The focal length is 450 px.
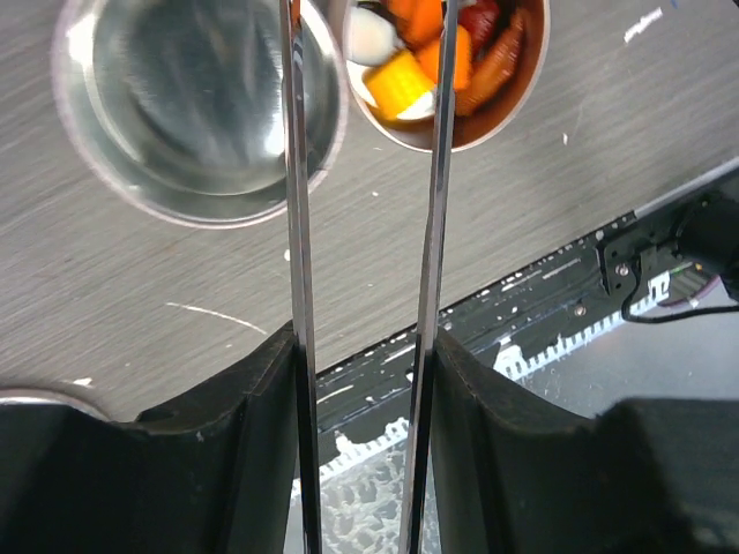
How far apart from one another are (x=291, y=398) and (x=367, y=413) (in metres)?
0.343

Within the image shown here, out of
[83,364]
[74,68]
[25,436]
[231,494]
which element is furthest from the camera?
[83,364]

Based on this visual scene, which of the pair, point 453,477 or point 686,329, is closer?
point 453,477

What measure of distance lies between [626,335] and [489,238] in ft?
0.746

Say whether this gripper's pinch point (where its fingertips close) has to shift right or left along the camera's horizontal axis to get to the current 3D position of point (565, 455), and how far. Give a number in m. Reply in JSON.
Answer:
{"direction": "right", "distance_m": 0.022}

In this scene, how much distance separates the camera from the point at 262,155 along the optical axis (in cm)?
30.2

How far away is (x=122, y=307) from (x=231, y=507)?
30.9 cm

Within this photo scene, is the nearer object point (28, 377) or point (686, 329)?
point (28, 377)

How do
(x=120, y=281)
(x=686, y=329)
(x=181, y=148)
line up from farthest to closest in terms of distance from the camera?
1. (x=686, y=329)
2. (x=120, y=281)
3. (x=181, y=148)

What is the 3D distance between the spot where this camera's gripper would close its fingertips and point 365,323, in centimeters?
24.5

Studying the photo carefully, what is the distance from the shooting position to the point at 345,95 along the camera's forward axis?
0.780 ft

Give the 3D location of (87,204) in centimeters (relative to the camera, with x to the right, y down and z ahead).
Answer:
(-18.3, -4.8, 29.0)

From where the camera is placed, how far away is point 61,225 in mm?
292

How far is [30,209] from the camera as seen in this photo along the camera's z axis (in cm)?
28.3

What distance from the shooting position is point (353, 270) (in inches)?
14.36

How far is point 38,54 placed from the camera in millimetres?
247

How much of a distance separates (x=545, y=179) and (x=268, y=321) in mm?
254

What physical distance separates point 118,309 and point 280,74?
0.203 m

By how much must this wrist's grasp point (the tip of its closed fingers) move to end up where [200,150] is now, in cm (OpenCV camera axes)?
(-10.7, -10.0, 14.2)

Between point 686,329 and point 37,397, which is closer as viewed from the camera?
point 37,397

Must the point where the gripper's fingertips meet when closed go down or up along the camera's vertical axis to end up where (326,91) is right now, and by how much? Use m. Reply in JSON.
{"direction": "up", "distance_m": 0.117}

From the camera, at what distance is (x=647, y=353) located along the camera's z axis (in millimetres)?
513

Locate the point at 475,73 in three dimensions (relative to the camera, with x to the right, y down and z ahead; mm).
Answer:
(64, -125, 274)

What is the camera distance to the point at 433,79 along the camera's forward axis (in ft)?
0.891

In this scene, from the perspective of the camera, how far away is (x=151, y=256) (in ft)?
1.042

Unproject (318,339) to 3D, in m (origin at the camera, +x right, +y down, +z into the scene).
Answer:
(-0.044, 0.052, 0.389)

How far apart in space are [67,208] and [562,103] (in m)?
0.356
